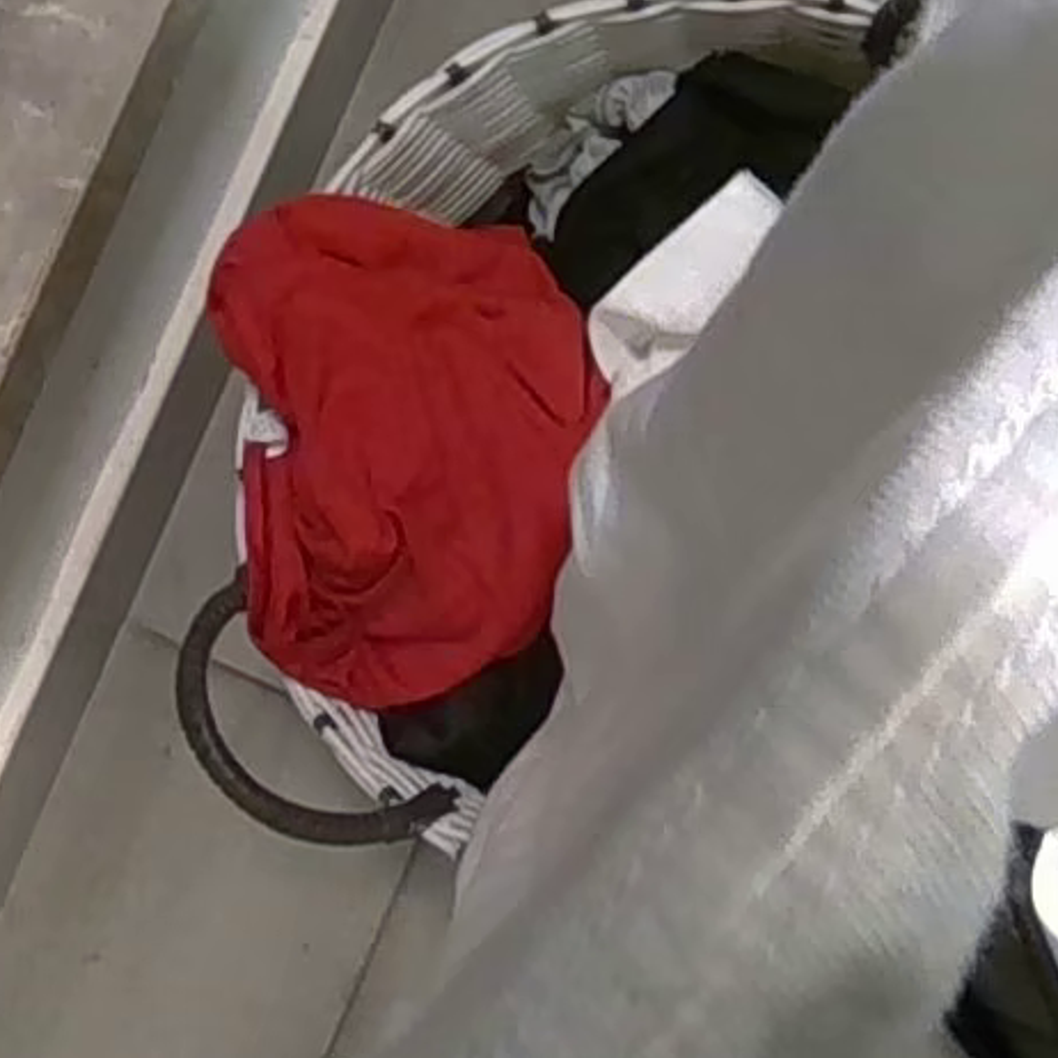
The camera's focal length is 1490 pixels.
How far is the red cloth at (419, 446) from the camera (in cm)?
60.2
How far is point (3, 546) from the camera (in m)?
0.833
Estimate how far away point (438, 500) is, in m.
0.580
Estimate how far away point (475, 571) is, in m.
0.587
